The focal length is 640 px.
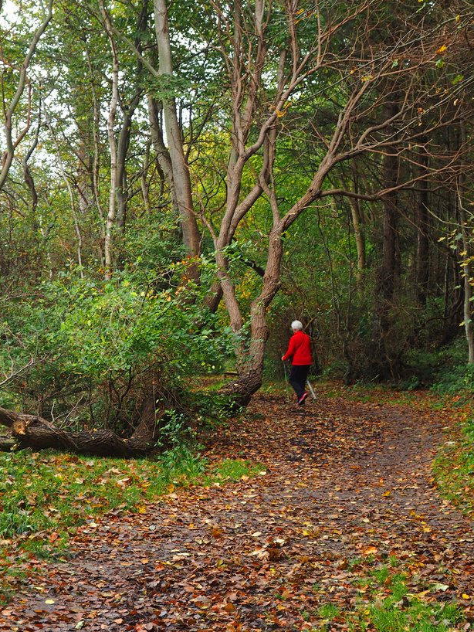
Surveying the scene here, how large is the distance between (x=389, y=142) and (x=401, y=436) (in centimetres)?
689

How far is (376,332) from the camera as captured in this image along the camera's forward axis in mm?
18398

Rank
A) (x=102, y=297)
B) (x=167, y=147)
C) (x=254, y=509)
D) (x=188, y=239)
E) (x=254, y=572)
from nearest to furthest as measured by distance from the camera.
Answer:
(x=254, y=572) < (x=254, y=509) < (x=102, y=297) < (x=188, y=239) < (x=167, y=147)

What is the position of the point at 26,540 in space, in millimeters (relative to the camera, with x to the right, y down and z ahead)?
(-2071, 2206, 6362)

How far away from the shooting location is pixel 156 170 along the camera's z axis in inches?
993

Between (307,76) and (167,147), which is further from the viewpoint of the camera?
(167,147)

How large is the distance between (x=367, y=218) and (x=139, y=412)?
47.0 ft

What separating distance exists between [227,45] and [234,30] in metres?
0.79

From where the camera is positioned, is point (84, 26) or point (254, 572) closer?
point (254, 572)

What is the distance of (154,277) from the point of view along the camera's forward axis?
11.0 metres

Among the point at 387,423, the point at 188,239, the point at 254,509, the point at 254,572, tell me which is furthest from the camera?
the point at 188,239

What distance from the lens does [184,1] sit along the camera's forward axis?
18014 mm

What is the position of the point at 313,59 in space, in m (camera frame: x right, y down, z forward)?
(2.03, -6.76, 16.61)

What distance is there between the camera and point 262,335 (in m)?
14.8

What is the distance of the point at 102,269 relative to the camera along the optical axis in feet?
40.4

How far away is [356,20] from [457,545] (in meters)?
13.8

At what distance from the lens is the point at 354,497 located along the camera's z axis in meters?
8.54

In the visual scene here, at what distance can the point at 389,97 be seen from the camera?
56.8 ft

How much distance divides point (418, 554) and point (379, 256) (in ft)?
50.7

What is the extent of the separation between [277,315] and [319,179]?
5.47 metres

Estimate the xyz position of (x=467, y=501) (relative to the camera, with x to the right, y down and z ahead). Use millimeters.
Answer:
(2830, 2277, 7817)

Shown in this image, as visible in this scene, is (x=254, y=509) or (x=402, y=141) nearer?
(x=254, y=509)

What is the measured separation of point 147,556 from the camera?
636 centimetres
